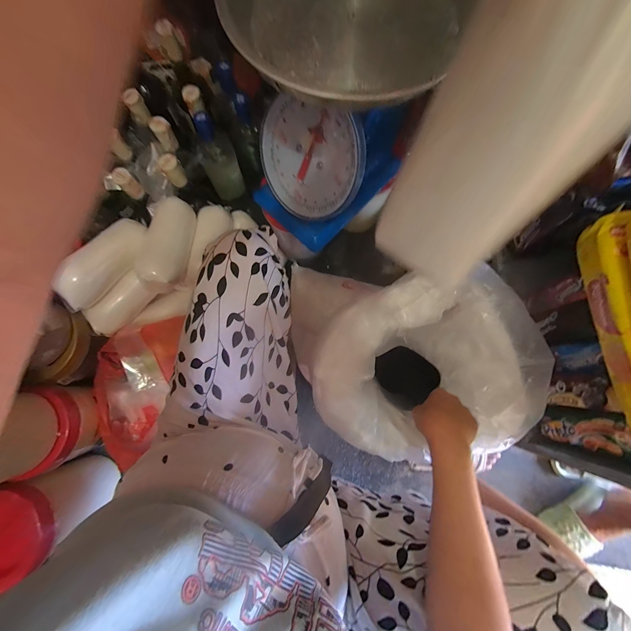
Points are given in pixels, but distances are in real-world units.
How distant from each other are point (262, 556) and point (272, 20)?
565mm

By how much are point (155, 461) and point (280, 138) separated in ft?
1.776

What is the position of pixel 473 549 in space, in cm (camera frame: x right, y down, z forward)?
(15.9, 23.6, 28.4)

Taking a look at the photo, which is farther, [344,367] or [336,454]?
[336,454]

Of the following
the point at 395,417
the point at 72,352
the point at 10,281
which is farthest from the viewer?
the point at 72,352

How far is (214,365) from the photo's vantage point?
384 mm

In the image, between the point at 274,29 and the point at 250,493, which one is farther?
the point at 274,29

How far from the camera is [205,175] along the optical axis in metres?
0.670

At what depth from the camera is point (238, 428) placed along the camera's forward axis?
0.372 metres

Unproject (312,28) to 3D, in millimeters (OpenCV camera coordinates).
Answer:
(-4, -367, 360)

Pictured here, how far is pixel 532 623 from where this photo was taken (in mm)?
285

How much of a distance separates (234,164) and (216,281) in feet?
1.429

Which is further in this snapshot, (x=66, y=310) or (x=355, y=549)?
(x=66, y=310)

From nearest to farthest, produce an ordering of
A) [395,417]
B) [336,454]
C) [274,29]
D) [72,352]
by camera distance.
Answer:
[274,29] → [395,417] → [72,352] → [336,454]

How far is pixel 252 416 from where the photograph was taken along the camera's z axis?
419mm

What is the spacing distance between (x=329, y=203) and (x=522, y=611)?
58.4 centimetres

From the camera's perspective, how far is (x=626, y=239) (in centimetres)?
28.5

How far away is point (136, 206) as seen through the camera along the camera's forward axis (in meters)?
0.663

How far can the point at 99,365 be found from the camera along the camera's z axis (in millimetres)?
618

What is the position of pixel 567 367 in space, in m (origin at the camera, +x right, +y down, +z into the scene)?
(0.368, 0.076, 0.412)

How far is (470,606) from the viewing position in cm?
26.4

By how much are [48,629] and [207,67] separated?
3.187 feet

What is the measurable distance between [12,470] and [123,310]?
0.324m
